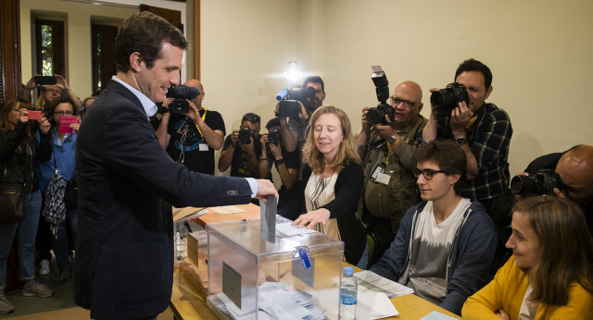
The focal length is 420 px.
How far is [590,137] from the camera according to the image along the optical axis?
2.49 metres

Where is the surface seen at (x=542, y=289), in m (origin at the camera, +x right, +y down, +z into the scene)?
(0.83, 0.44, 1.43)

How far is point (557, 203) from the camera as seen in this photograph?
58.2 inches

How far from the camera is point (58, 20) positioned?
6.32 m

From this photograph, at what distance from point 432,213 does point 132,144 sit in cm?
148

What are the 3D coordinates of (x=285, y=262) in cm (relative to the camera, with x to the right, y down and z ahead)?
(-3, 33, 135)

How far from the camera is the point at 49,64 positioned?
20.9ft

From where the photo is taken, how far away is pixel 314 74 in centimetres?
494

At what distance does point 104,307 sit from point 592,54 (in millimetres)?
2809

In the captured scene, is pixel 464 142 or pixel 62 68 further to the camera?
pixel 62 68

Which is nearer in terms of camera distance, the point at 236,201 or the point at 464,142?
the point at 236,201

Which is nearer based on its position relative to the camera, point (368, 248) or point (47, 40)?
point (368, 248)

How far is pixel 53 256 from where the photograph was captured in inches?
172

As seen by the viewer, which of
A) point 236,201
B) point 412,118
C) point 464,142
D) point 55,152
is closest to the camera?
point 236,201

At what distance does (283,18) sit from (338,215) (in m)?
3.54

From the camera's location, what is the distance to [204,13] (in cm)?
461

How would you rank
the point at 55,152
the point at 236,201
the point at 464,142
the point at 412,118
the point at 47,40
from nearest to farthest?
the point at 236,201
the point at 464,142
the point at 412,118
the point at 55,152
the point at 47,40

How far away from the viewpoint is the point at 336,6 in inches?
185

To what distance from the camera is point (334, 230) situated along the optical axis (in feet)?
7.52

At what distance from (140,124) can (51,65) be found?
246 inches

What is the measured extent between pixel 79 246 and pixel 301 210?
6.55ft

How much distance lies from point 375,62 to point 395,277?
2.52 m

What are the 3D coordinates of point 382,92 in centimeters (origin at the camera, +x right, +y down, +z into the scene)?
(55, -43, 273)
